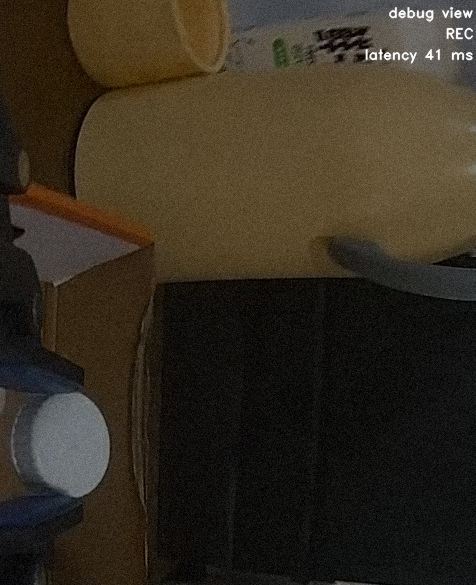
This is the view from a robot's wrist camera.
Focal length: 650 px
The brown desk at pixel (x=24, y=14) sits 14 inches from the camera.
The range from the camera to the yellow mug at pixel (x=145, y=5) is 15 inches.
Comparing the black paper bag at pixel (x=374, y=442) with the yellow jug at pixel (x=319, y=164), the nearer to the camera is the yellow jug.
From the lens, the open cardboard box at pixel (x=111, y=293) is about 14 inches away.
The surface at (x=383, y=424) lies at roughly 19 inches from the camera.
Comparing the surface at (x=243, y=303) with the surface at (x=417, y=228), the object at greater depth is the surface at (x=243, y=303).
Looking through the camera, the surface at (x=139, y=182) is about 15 inches away.
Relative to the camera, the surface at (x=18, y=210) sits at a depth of 10 inches.
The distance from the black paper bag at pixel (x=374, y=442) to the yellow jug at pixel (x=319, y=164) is 9 inches.
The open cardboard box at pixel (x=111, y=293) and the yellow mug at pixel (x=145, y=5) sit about 7 inches from each other.
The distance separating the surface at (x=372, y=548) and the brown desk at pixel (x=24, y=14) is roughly 17 inches.
